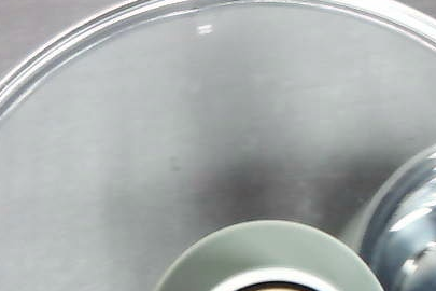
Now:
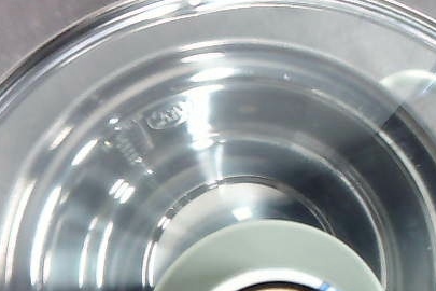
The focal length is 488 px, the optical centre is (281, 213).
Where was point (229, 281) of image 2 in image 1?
moved
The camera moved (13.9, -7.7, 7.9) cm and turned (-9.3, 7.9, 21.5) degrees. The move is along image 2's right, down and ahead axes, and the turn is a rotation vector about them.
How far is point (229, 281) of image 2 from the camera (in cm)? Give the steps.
In image 1: it moved, so can't triangulate
Estimated depth ≈ 11.1 cm
